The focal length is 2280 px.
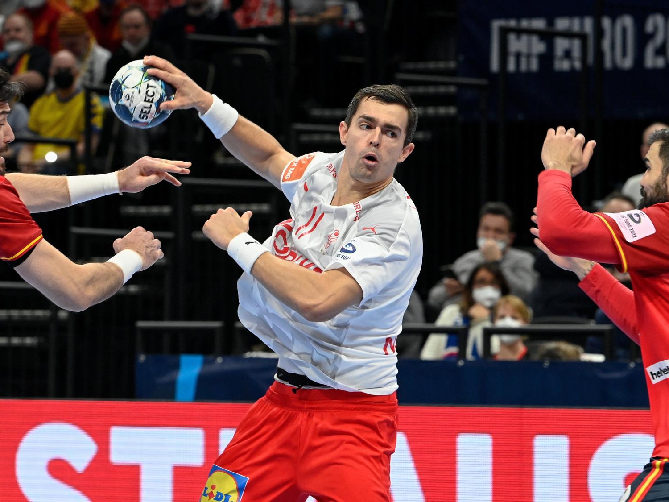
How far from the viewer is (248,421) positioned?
975 centimetres

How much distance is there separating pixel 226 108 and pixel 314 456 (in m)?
2.08

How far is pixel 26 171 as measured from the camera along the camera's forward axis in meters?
21.5

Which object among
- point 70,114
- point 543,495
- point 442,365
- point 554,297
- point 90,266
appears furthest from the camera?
point 70,114

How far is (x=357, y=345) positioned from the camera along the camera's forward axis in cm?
955

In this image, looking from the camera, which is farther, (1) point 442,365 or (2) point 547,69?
(2) point 547,69

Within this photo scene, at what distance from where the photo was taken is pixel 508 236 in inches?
761

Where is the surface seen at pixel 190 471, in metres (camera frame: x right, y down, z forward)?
(-0.85, 1.30, 13.49)

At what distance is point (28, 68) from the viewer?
79.3 ft

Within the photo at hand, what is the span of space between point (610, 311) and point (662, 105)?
533 inches

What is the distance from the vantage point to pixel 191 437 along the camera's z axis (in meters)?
13.5

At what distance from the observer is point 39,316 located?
2088cm

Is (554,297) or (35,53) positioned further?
(35,53)

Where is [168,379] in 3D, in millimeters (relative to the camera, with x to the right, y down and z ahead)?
(-1164, 900, 16001)

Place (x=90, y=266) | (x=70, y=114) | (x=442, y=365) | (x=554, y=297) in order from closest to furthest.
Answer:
(x=90, y=266), (x=442, y=365), (x=554, y=297), (x=70, y=114)

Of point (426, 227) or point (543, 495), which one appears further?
point (426, 227)

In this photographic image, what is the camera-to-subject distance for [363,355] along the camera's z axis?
9.52 metres

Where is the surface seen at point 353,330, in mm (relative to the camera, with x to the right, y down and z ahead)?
(77, 331, 9523)

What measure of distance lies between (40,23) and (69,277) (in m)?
17.8

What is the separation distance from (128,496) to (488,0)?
1115cm

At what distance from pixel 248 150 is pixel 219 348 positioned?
6.11m

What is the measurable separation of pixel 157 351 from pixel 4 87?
10.9m

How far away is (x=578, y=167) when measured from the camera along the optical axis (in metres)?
9.27
